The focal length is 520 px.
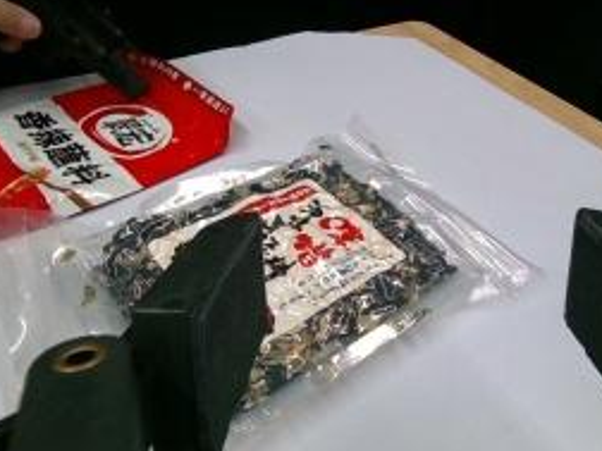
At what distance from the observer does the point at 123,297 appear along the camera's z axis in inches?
11.77

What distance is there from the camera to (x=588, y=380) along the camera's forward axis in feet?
0.857

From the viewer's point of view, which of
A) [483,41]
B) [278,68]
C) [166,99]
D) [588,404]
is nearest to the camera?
[588,404]

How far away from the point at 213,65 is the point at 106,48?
10.9cm

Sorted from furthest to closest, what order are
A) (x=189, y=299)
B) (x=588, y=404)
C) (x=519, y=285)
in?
(x=519, y=285), (x=588, y=404), (x=189, y=299)

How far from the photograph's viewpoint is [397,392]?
0.262 metres

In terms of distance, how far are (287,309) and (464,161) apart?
20.8cm

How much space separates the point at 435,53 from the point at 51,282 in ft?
1.447

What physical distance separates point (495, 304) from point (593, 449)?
0.093 meters

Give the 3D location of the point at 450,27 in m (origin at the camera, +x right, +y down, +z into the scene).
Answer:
(0.464, -0.617, 1.545)

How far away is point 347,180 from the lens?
372 mm

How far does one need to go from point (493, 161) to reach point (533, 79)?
1.388m

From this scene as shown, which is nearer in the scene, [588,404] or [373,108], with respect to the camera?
[588,404]

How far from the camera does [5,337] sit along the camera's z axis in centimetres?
29.7

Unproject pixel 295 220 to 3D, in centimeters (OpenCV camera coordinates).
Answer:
(-0.3, -0.3, 33.7)

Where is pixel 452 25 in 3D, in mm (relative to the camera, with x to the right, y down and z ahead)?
(465, -616, 1524)

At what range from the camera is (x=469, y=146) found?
42.3 centimetres

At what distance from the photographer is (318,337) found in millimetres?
275

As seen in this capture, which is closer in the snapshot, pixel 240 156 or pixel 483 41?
pixel 240 156

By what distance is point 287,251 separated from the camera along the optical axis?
1.041ft

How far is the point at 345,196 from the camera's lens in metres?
0.357

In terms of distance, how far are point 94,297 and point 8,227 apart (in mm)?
71

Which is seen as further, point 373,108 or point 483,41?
point 483,41
